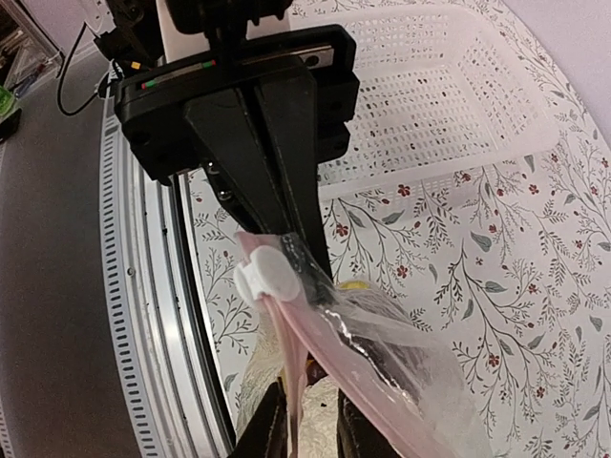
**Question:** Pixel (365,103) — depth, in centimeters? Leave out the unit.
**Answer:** 44.3

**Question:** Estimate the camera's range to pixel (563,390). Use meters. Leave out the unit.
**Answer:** 0.297

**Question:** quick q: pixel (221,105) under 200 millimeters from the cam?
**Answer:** Yes.

